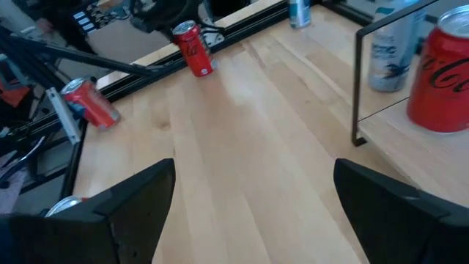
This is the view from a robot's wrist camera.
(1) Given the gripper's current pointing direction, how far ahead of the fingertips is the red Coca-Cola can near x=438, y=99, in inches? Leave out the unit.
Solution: 6.1
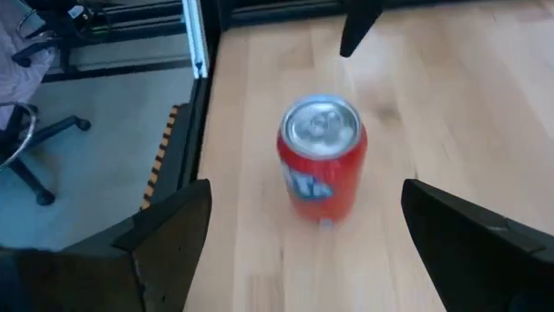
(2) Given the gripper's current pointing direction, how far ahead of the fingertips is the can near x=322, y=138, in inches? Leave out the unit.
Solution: 3.8
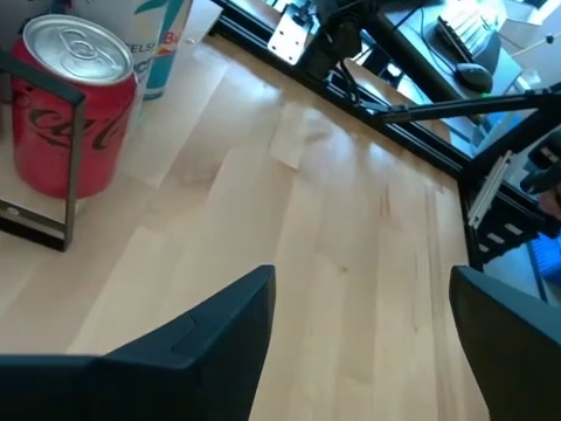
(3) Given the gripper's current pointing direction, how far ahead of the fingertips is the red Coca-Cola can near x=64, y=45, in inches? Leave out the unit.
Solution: 5.4
